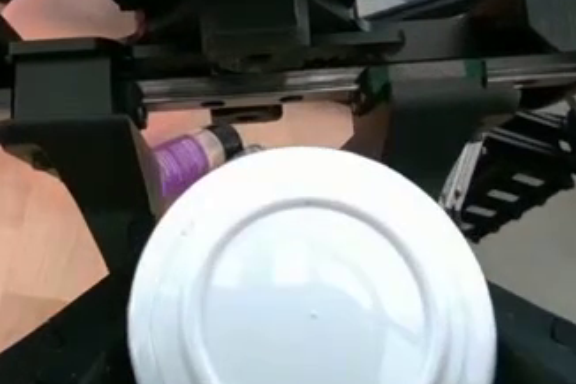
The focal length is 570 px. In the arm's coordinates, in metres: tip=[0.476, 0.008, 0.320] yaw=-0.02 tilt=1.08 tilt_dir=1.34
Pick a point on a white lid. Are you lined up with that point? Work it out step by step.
White lid: pixel (311, 312)
Spot straight below the gripper: below the image
Gap right in the image ≈ -0.011 m
Gap up in the image ≈ -0.024 m (as if seen from straight overhead; perspective puts the point's pixel above the landing spot)
Image right, in the arm's axes = (cos(yaw), sin(yaw)) = (cos(-0.02), sin(-0.02)) = (1.000, -0.020)
Image up, in the arm's axes = (-sin(yaw), cos(yaw)) = (0.020, 1.000)
Move = gap right × image right + gap up × image up = -0.011 × (1.000, -0.020) + (-0.024) × (0.020, 1.000) = (-0.011, -0.024) m
Target = tip + move = (0.476, 0.008) + (-0.011, -0.024) = (0.465, -0.016) m
Distance to move = √((-0.011)² + (-0.024)²) = 0.026 m
Lined up (within 0.02 m)? 0.026 ≥ 0.02, so no
